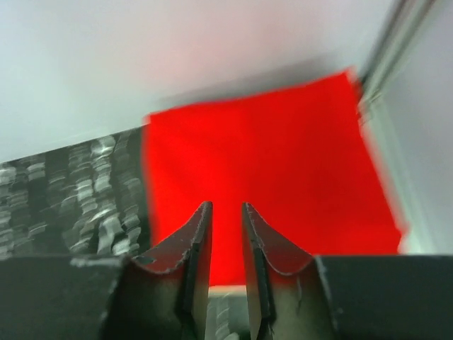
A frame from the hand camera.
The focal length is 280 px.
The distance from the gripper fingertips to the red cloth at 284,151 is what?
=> 17.6 cm
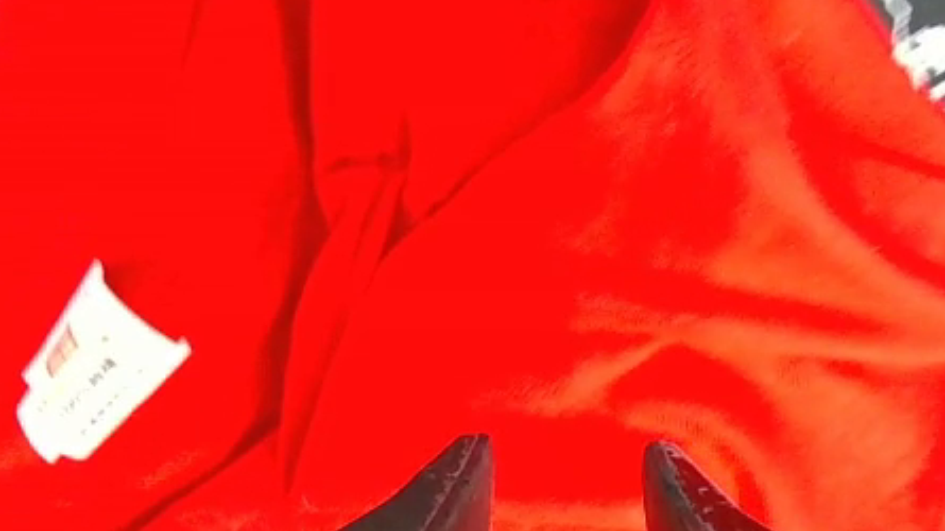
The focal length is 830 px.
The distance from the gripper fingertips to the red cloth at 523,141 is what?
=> 6.1 cm
